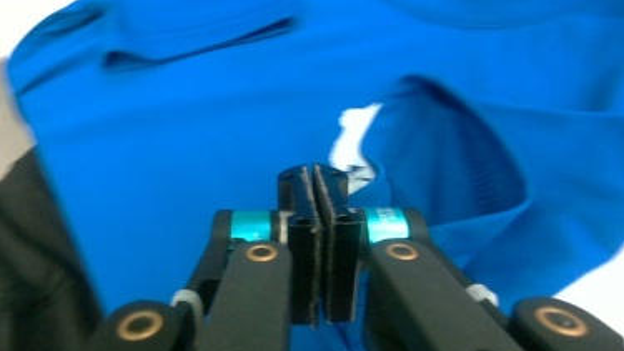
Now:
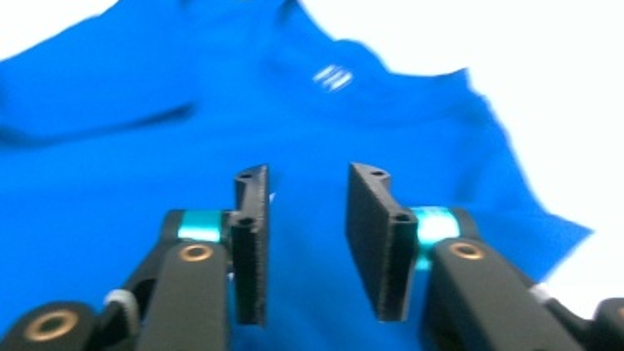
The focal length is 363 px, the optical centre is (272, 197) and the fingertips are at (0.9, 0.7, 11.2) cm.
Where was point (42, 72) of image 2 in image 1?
out of view
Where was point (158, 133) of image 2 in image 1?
[266, 48]
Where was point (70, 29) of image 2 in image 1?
out of view
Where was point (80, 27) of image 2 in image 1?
out of view
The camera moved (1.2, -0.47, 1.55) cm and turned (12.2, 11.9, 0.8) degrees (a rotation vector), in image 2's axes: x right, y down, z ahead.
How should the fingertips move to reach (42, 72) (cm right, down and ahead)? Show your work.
Same point in image 1: out of view, so can't triangulate
Estimated depth ≈ 21.3 cm
Right of the camera = (x - centre x) · depth / focal length = (42 - 272) · 21.3 / 363 = -13.5 cm
Down from the camera = (y - centre y) · depth / focal length = (72 - 197) · 21.3 / 363 = -7.3 cm
Offset = (right, down, depth) - fingertips = (-13.5, -7.3, 21.3) - (0.9, 0.7, 11.2) = (-14.4, -8.0, 10.1) cm
Between the fingers? no
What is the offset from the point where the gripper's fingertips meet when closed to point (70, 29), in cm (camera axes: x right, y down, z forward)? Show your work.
Same point in image 1: out of view, so can't triangulate
Estimated depth ≈ 22.9 cm
Right of the camera ≈ -12.9 cm
Down from the camera ≈ -10.7 cm
Offset = (right, down, depth) - fingertips = (-12.9, -10.7, 22.9) - (0.9, 0.7, 11.2) = (-13.8, -11.4, 11.7) cm
Between the fingers? no
